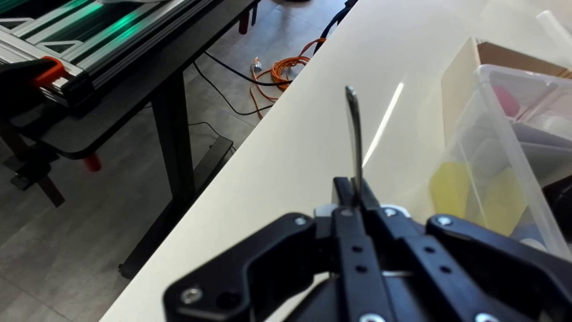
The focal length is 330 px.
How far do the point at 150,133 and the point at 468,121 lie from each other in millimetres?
1275

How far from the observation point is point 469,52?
14.16 inches

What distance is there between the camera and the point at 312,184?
0.287 meters

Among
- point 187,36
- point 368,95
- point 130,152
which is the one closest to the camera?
point 368,95

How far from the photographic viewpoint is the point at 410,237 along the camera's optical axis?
0.343 feet

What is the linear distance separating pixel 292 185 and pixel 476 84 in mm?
157

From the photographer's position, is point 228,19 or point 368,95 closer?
point 368,95

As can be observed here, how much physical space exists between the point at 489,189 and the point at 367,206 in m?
0.130

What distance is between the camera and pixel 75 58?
40.5 cm

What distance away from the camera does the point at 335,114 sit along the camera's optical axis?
1.128ft

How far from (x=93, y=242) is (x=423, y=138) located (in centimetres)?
107.4

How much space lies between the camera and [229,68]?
1.601 meters

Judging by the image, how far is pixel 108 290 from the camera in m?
0.981

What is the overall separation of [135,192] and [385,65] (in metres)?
1.030

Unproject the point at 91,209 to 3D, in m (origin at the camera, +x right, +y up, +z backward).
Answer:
(-0.662, -0.158, -1.106)

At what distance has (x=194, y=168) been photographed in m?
1.255

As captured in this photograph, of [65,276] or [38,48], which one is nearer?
[38,48]

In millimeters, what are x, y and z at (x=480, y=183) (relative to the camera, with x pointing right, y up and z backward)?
(134, -15, -230)

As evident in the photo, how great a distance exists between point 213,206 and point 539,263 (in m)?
0.209

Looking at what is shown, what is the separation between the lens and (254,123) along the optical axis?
144.6 centimetres

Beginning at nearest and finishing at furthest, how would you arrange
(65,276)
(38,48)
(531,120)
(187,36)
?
(531,120) → (38,48) → (187,36) → (65,276)

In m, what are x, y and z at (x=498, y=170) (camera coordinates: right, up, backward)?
(0.133, -0.005, -0.208)
